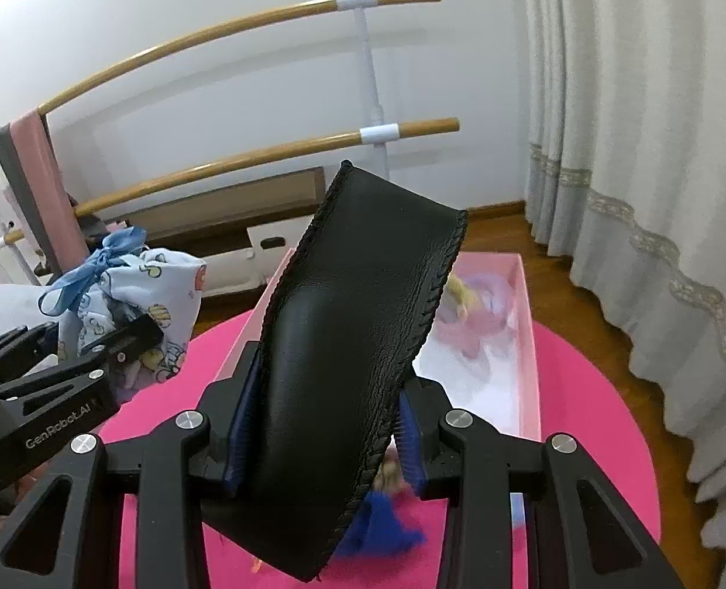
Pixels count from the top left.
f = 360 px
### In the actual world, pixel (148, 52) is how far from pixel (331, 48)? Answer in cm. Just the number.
68.7

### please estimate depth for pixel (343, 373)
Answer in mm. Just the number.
101

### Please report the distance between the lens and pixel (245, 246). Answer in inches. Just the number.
54.0

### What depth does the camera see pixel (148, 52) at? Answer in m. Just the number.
0.848

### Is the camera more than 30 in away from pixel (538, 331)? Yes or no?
no

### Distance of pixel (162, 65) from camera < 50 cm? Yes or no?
no

